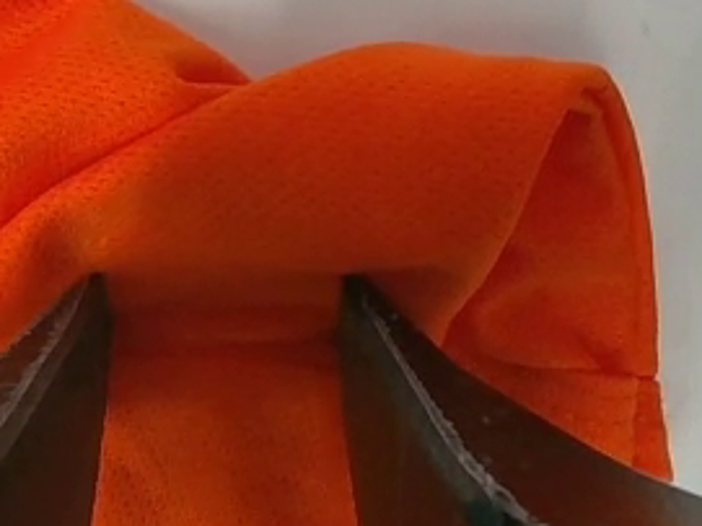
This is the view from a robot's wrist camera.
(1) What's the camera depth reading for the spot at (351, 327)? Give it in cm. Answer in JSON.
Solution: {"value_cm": 13.9}
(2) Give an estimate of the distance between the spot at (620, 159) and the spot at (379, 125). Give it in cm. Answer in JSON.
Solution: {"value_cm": 3.6}
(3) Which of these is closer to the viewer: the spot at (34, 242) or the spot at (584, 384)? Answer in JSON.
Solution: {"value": "spot at (34, 242)"}
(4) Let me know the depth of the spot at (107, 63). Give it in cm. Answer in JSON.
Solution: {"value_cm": 13.4}
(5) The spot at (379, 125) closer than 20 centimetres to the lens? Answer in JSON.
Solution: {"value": true}
